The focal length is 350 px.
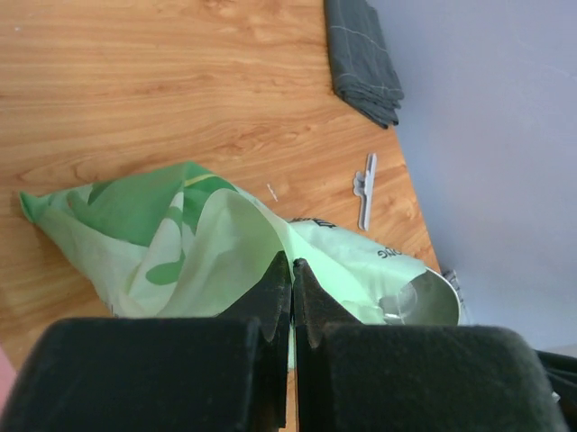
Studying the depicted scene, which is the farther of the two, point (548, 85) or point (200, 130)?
point (548, 85)

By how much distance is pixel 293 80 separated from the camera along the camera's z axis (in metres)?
0.537

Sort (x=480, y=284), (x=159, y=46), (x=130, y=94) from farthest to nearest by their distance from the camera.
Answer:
(x=480, y=284) > (x=159, y=46) > (x=130, y=94)

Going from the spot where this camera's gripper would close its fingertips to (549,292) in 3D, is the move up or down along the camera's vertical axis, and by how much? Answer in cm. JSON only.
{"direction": "down", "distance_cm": 12.2}

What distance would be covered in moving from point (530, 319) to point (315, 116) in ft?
1.959

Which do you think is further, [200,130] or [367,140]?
[367,140]

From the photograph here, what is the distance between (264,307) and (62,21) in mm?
380

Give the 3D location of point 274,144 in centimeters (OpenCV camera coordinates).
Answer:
(-2.7, -10.3, 48.5)

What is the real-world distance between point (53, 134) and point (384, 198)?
0.516m

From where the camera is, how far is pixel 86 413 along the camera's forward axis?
29 mm

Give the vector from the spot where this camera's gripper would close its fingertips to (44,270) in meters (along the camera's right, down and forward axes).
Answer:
(-0.203, 0.023, 0.134)

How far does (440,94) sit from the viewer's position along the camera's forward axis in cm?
69.6

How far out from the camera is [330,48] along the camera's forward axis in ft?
1.991

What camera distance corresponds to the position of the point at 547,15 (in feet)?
1.834

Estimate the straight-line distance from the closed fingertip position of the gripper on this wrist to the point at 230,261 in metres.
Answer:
0.030

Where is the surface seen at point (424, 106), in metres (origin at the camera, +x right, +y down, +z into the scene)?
(0.268, -0.232, 0.722)

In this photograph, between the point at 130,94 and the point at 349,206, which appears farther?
the point at 349,206

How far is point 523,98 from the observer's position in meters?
0.609

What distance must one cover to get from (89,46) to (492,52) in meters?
0.634

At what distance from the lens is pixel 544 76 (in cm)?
58.1

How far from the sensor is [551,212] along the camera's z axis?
0.628 metres

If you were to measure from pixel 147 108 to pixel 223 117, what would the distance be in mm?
94

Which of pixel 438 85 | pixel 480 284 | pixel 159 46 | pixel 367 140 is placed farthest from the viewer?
pixel 480 284

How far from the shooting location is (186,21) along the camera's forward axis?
1.381 feet

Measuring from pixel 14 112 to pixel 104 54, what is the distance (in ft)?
0.344

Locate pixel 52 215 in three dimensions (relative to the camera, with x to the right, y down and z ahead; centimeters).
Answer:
(-18.1, -0.3, 26.0)

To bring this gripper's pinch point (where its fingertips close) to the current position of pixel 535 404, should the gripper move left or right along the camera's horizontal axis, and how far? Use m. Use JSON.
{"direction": "right", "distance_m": 0.022}
